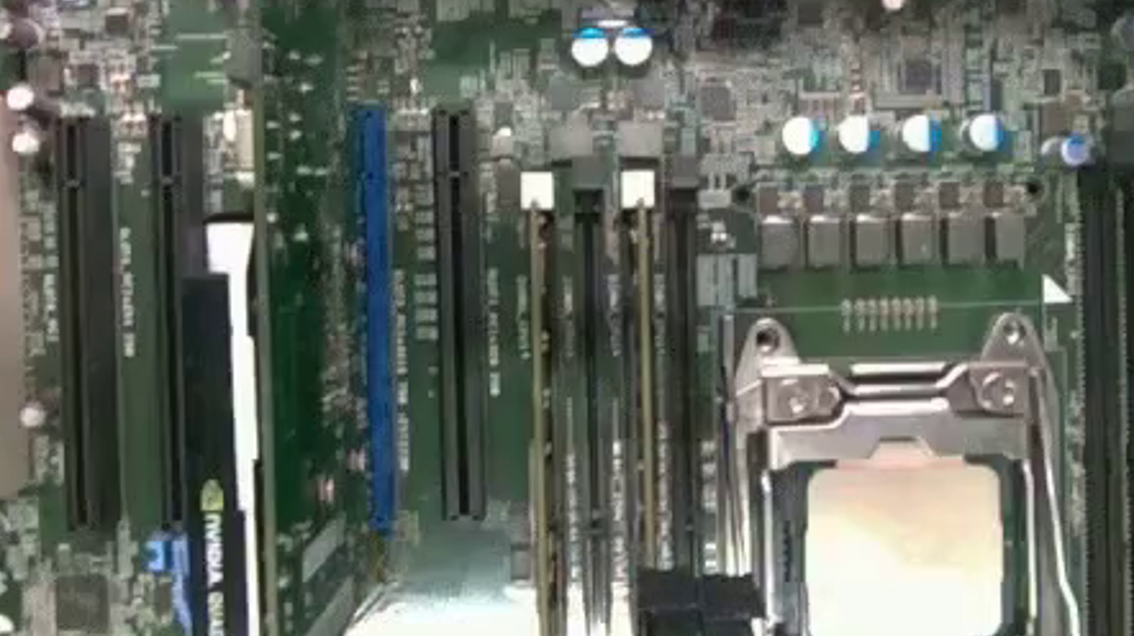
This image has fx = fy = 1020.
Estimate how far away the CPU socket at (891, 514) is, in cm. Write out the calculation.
Actual size ≈ 7.6 cm
Edge pixels: (724, 518), (1062, 511)
Size in the image = √((1062 - 724)² + (518 - 511)²) = 338 px
Depth = focal length × actual size / size in the image = 1020 × 7.6 / 338 = 22.9 cm
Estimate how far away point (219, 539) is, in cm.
15.6
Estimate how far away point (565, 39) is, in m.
0.227
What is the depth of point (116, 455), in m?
0.223
